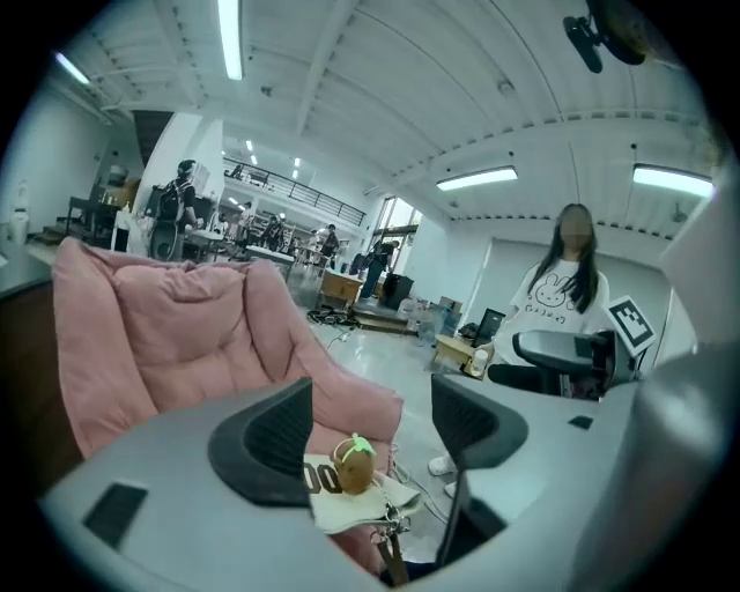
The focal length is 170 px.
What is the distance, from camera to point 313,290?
2.90 meters

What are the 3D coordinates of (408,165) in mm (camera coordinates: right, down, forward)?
(621, -2104, 2424)

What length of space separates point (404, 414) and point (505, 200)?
10.851ft

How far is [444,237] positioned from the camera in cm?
401.7

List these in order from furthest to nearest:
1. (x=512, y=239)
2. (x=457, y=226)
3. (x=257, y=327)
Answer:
(x=457, y=226), (x=512, y=239), (x=257, y=327)

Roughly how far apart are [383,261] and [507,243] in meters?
2.52

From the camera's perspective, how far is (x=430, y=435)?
1008 mm

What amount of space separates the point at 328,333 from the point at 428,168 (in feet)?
8.94

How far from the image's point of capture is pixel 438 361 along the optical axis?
246.7 centimetres

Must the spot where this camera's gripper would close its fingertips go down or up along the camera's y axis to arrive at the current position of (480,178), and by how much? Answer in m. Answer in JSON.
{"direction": "up", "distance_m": 1.442}

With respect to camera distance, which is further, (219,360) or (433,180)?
(433,180)

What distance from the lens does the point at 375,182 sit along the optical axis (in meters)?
2.88

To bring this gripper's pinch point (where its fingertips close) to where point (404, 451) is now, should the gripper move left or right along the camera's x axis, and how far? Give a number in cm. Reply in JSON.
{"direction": "right", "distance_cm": 19.4}

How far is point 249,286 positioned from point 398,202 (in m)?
6.28

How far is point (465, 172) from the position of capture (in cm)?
205.7

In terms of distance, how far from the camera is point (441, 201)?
3210 mm

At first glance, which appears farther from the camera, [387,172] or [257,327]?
[387,172]

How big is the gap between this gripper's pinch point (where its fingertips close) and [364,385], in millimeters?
470

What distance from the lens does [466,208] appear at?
3036mm

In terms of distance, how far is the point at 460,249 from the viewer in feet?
11.80

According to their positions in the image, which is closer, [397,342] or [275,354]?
[275,354]

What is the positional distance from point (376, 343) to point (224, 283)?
2206 millimetres

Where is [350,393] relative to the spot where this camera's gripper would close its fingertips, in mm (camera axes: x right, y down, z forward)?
(-68, 248, 378)

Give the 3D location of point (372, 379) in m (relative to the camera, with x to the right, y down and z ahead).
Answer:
(0.022, 0.794, 1.531)

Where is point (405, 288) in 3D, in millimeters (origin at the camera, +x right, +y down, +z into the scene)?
(832, -156, 4117)

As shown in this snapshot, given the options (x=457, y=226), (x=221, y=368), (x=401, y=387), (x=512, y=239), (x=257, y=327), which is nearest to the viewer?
(x=221, y=368)

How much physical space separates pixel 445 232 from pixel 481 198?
1.54 meters
